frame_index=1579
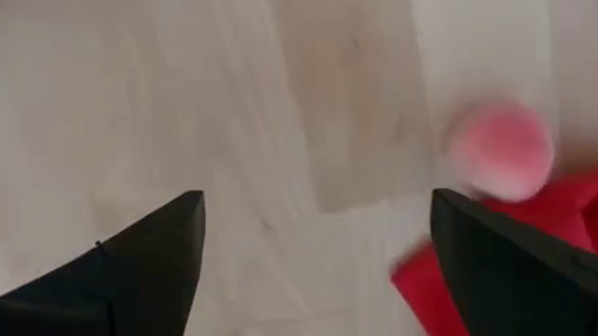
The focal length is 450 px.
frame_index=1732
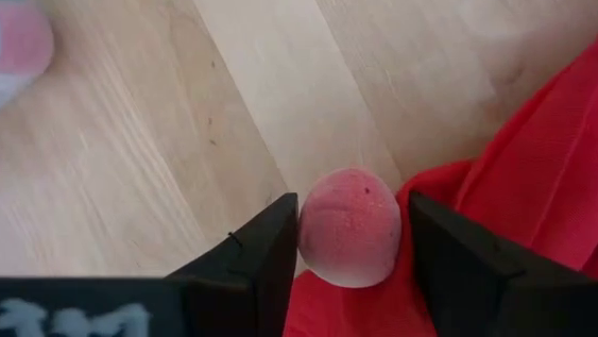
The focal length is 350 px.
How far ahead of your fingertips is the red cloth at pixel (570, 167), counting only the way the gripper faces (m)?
Approx. 0.011 m
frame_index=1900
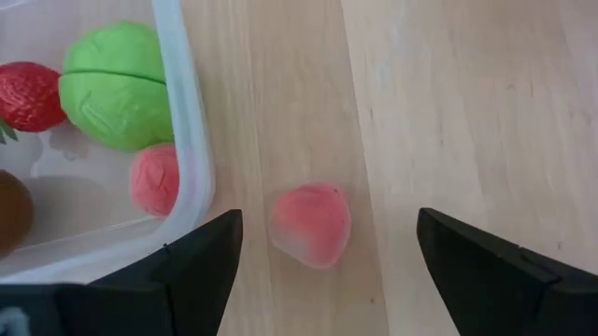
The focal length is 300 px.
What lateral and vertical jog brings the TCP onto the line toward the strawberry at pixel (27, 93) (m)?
0.126 m to the left / 0.041 m up
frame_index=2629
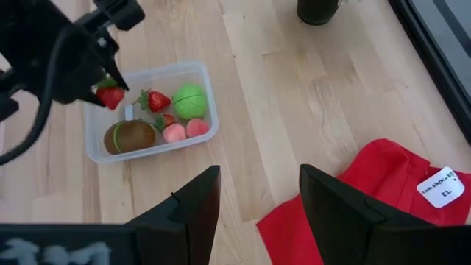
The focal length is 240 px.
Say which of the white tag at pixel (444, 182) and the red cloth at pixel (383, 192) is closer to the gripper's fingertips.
The red cloth
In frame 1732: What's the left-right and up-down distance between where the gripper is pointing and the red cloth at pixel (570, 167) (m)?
0.076 m to the right / 0.009 m up
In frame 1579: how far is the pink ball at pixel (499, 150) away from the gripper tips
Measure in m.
Approx. 0.078 m
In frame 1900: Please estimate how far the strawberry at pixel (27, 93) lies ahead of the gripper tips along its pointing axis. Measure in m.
Approx. 0.034 m
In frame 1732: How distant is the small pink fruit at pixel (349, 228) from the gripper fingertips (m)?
Approx. 0.014 m
